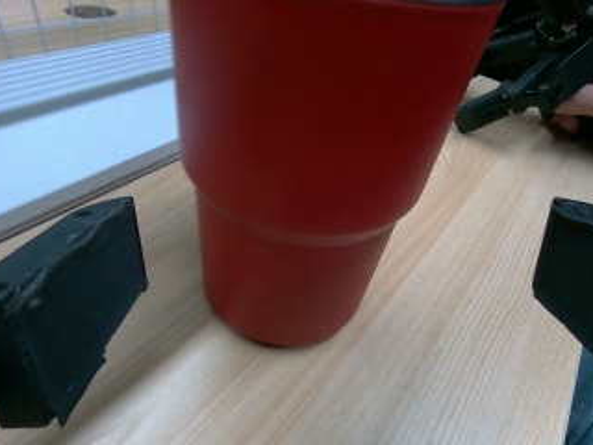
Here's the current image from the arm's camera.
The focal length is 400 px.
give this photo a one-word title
tumbler
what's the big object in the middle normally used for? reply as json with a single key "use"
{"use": "holding drinks"}
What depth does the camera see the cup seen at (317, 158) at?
Close to 9.7 centimeters.
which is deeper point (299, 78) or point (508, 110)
Point (508, 110) is more distant.
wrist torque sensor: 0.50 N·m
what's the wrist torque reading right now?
0.50 N·m
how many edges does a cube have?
a cube has 12 edges.
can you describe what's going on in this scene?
a red tumbler is standing on a light wood-grain surface, between two black gripper fingers at the left and right edges. in the top right there's some black mechanical gear with a bit of someone's hand next to it. a pale panel and some thin wire bars are visible at the upper left.
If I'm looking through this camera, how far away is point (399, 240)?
Looks like 22.0 centimeters.
